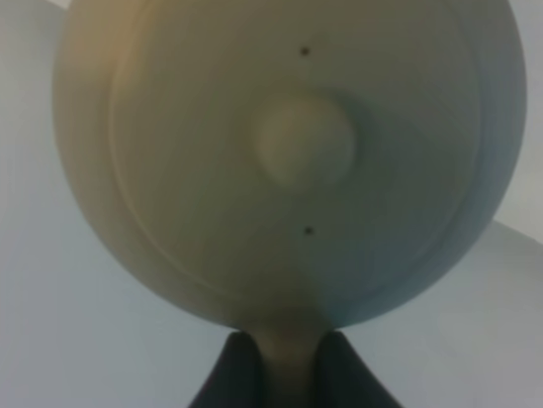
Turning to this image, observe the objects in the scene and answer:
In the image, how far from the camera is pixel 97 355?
36.1cm

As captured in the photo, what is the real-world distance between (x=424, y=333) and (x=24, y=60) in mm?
266

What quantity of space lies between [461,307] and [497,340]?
0.091ft

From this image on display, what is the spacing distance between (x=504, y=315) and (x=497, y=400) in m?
0.050

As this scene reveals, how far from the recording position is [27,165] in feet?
1.113

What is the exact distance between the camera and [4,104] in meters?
0.332

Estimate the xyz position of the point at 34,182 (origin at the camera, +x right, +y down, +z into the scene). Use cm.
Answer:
(-13.3, -1.2, 34.1)

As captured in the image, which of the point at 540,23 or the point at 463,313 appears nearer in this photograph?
the point at 540,23

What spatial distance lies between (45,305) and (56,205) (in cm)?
6.0

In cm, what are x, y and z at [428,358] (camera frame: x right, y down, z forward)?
(8.9, 8.7, 34.3)

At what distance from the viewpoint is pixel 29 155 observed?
0.338 meters

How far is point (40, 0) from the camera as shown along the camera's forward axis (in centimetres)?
32.0

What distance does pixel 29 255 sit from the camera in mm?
349

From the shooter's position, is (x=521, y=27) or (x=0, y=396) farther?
(x=0, y=396)

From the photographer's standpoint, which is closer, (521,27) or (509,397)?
(521,27)

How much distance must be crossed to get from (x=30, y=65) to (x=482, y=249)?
0.875ft

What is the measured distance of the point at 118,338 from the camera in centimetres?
35.9

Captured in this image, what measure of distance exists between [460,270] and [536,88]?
120mm

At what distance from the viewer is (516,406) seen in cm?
34.8

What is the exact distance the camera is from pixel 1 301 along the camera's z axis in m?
0.351

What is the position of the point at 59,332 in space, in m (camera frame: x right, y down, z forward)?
(-0.124, 0.075, 0.361)
